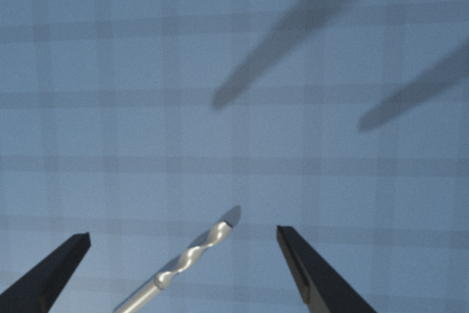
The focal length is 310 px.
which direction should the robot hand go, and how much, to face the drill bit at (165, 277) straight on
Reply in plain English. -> To point right at the drill bit at (165, 277), I need to shift 0.012 m left and 0.044 m down.
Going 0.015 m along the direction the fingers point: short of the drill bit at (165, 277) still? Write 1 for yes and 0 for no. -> 1
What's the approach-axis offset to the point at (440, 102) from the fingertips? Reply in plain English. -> The along-axis distance from the fingertips to the point at (440, 102) works out to 0.033 m.
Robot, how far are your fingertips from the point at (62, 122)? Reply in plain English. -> The point at (62, 122) sits 0.096 m from the gripper's fingertips.
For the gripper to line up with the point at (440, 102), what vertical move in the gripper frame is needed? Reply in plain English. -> Relative to where the jaws point in the wrist view, the point at (440, 102) is 0.047 m up.
